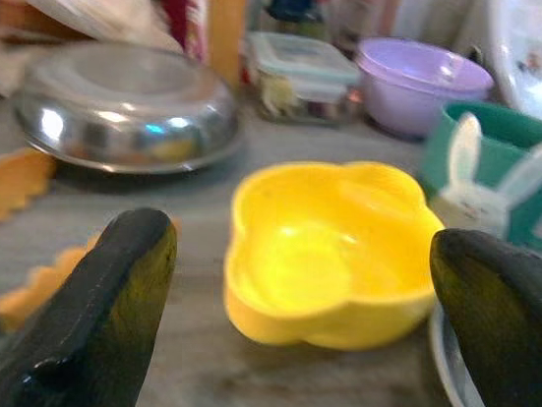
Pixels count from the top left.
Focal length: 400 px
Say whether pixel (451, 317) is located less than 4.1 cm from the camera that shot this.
no
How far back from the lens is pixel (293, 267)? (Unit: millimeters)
Approximately 221 mm.
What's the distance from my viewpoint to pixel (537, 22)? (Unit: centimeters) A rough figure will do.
Roughly 44 cm from the viewpoint.
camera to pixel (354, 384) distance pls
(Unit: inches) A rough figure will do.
Around 7 in.
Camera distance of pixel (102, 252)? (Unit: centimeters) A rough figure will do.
8 cm or so.
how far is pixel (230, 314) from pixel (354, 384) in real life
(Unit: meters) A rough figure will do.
Looks like 0.07 m.
